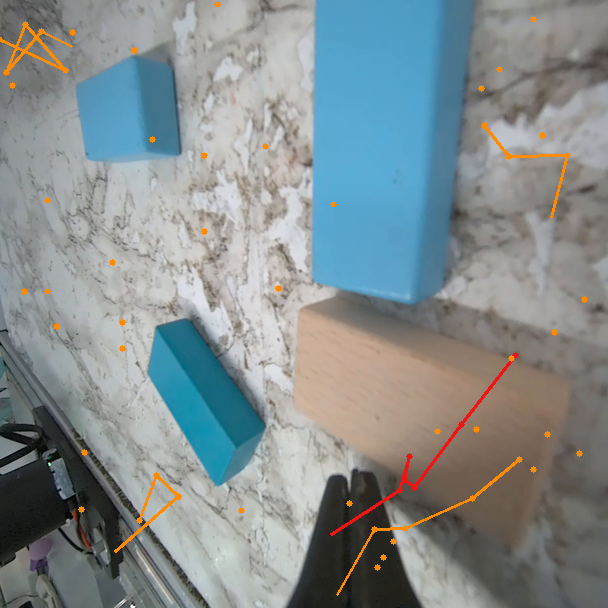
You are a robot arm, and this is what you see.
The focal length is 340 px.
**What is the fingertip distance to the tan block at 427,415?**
approximately 0.042 m

